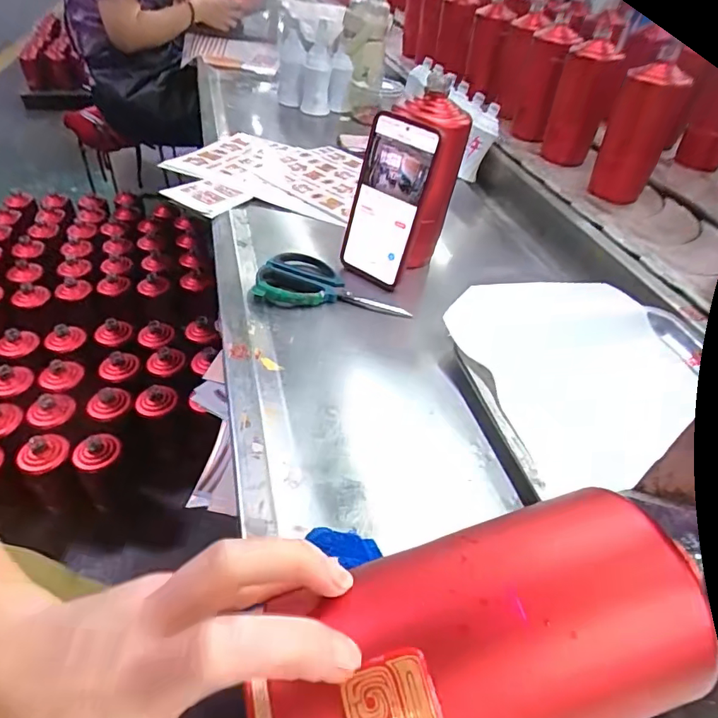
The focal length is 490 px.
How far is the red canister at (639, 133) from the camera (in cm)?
75.6
